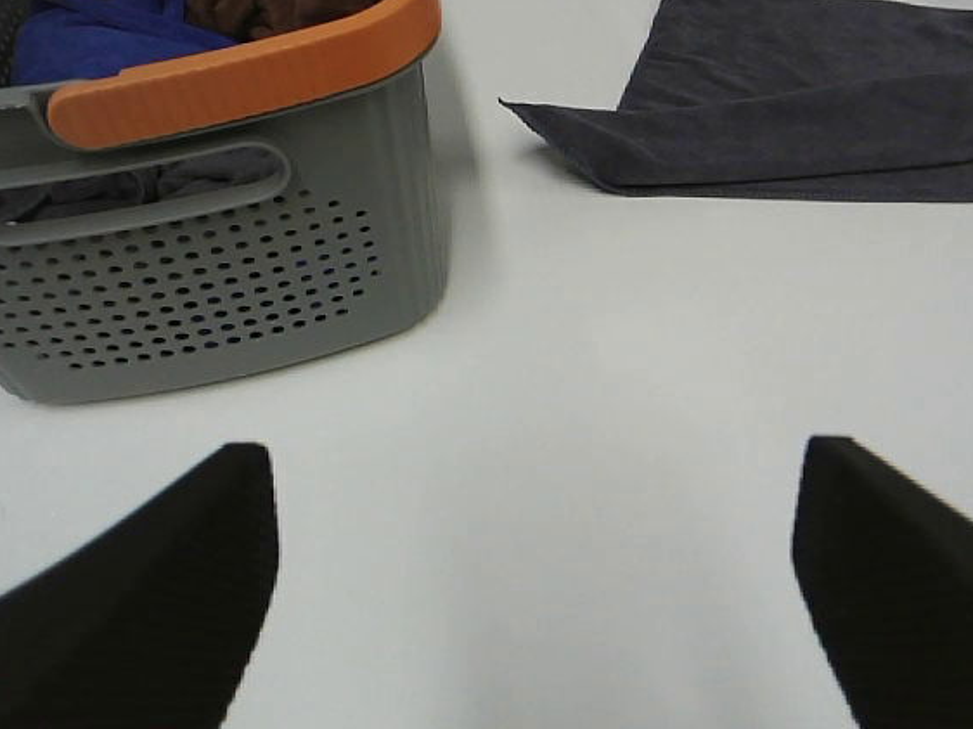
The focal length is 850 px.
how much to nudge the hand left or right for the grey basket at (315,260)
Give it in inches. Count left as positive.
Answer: +3.7
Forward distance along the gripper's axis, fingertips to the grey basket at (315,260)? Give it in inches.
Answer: 10.4
